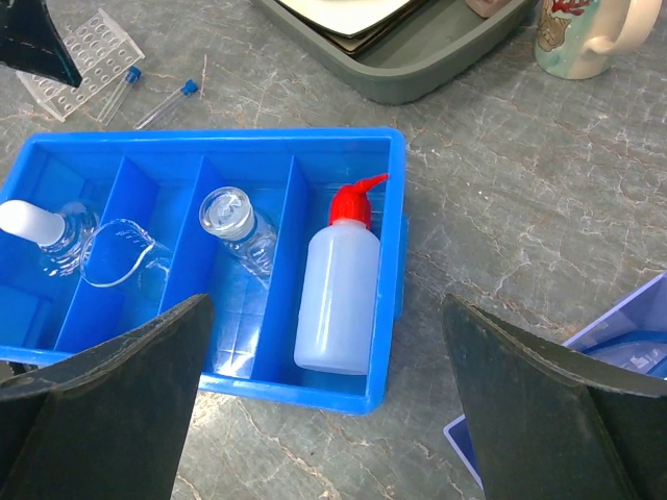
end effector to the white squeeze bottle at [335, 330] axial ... 2 in
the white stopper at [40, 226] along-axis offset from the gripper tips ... 6 in
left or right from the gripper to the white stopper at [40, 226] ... left
